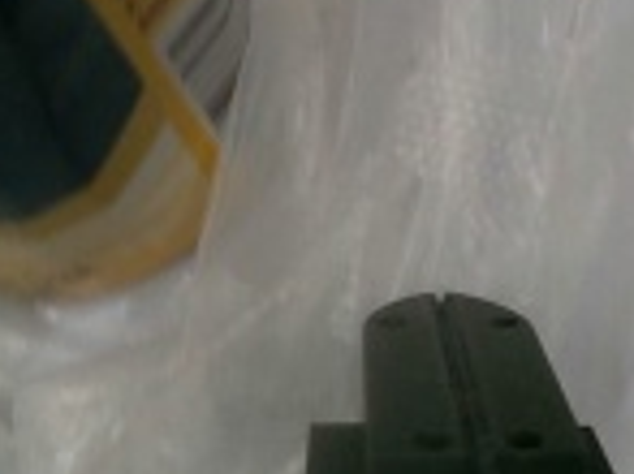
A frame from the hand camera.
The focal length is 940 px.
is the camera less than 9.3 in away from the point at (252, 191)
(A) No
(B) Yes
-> B
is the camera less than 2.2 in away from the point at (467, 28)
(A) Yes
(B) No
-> B
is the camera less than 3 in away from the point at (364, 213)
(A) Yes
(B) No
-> B
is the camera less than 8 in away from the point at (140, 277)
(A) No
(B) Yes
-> B
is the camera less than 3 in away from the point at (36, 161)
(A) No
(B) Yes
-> A
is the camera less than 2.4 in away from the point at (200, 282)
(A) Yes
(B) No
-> B
